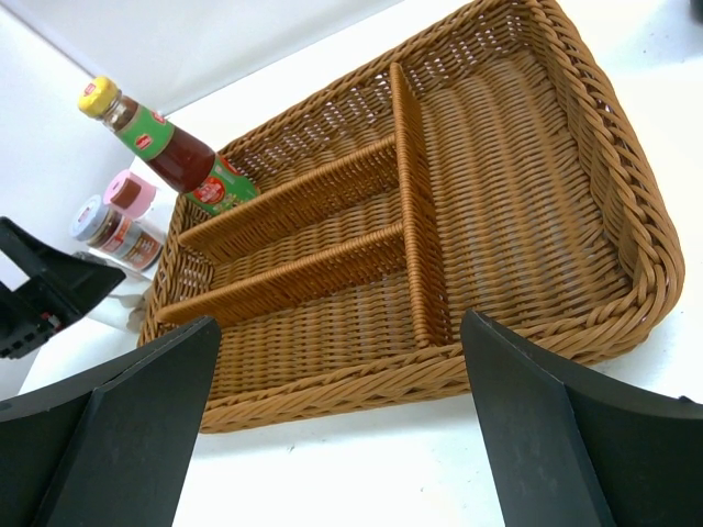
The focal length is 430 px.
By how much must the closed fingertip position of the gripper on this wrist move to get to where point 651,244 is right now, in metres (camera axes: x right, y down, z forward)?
(0.140, -0.030, 0.044)

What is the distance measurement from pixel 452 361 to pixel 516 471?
0.12 metres

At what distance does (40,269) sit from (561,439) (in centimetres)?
40.1

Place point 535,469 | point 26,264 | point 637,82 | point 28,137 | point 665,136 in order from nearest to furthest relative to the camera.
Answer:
point 535,469
point 665,136
point 637,82
point 26,264
point 28,137

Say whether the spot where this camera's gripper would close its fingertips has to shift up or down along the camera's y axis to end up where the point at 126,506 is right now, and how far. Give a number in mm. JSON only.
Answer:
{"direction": "down", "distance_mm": 30}

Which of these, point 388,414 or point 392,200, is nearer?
point 388,414

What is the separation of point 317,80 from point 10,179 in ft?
1.77

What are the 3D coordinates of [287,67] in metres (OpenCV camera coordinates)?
(-0.095, -0.286, 0.615)

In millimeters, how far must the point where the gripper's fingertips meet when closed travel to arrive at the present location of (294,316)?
223

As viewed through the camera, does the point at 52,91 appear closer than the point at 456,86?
No

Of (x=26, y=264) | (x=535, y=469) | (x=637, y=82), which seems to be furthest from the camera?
(x=26, y=264)

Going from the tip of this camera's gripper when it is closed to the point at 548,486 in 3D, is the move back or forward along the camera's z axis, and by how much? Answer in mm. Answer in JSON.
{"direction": "back", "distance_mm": 66}

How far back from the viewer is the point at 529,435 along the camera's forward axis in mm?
92

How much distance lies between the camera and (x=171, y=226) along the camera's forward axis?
0.45 metres

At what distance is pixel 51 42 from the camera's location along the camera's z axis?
2.456 feet

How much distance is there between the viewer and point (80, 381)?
8.9cm

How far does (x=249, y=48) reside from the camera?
0.67 m

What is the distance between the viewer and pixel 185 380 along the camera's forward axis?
0.389 feet

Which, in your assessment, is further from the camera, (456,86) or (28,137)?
(28,137)

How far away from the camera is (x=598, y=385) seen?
0.08 m

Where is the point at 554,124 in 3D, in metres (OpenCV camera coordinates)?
(0.144, -0.103, 0.308)

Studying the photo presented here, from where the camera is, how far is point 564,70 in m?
0.27

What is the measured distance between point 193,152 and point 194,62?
1.422ft

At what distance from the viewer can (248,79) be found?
67.1 centimetres

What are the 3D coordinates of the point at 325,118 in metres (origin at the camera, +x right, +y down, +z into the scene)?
(-0.027, -0.146, 0.421)

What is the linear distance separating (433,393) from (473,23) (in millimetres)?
289

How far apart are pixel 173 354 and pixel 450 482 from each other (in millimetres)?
204
